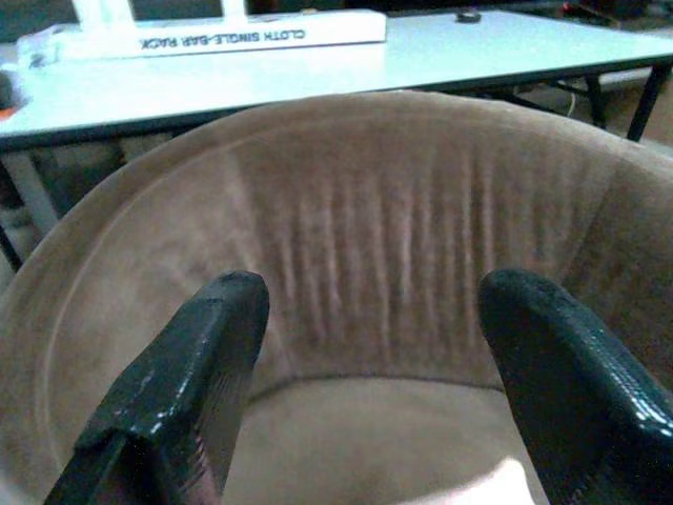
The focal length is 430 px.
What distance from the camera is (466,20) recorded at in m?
1.095

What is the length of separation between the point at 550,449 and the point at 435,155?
20.02 inches

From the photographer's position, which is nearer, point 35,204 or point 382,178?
point 382,178

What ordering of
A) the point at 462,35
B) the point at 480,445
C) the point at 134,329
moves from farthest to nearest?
the point at 462,35 > the point at 480,445 > the point at 134,329

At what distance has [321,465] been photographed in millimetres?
530

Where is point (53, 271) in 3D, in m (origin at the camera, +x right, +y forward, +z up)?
(-0.283, 0.419, -0.019)

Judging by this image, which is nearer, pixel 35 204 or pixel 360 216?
pixel 360 216

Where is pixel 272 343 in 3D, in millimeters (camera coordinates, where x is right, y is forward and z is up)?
(-89, 570, -121)

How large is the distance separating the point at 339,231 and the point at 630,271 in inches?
13.43

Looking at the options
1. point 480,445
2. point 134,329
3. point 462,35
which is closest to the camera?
point 134,329

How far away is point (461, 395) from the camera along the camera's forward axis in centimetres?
60.9

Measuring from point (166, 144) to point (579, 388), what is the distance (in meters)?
0.533

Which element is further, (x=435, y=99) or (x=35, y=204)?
(x=35, y=204)

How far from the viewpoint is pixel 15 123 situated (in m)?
0.582

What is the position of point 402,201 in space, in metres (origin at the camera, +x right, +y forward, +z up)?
(0.081, 0.549, 0.066)

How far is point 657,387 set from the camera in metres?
0.060

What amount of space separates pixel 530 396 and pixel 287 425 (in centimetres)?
54.5

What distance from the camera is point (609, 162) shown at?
1.685ft

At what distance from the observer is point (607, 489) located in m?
0.062

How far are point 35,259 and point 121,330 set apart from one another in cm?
11.1

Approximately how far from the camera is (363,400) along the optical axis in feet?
1.984

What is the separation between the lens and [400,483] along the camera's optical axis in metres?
0.511

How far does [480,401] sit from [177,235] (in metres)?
0.460
